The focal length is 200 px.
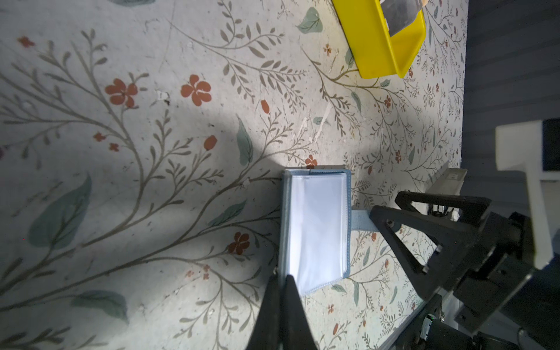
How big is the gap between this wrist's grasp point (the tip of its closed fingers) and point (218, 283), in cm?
5.4

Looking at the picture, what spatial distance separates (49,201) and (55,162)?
1.6 cm

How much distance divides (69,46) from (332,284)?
0.244m

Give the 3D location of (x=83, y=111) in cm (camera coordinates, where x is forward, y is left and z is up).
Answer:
(8.8, 8.7, 2.7)

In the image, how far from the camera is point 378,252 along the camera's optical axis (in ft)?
0.841

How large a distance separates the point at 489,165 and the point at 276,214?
0.639 m

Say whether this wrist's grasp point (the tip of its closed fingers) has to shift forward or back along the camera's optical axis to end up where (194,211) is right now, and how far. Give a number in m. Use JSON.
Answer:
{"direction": "forward", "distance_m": 0.022}

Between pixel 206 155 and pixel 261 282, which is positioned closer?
pixel 206 155

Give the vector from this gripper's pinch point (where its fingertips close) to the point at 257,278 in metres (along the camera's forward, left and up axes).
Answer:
(0.050, 0.016, -0.021)

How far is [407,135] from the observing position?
0.985 ft

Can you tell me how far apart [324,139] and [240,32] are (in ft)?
0.346

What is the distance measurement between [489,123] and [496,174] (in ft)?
0.398

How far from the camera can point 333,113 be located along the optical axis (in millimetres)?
192

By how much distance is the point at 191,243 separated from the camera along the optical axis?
0.117 metres

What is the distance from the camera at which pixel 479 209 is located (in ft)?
0.588

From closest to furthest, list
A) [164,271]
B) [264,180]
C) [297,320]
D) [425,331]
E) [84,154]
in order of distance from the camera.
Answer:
1. [297,320]
2. [84,154]
3. [164,271]
4. [264,180]
5. [425,331]

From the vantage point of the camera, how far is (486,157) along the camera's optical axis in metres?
0.501

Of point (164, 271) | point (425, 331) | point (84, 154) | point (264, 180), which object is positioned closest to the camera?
point (84, 154)

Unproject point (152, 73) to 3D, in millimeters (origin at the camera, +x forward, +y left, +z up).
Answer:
(103, 66, 50)

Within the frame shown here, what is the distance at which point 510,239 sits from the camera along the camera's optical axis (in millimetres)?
133

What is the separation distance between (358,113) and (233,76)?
14.7cm

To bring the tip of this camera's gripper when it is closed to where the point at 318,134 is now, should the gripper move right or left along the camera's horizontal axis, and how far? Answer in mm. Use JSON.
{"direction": "right", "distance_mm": 36}

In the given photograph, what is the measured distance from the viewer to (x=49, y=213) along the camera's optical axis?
0.083 metres

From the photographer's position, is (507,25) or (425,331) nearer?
(425,331)

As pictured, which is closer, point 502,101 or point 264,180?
point 264,180

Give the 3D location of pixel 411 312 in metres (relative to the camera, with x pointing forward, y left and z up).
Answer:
(0.335, -0.226, -0.220)

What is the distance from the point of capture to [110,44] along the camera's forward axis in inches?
3.63
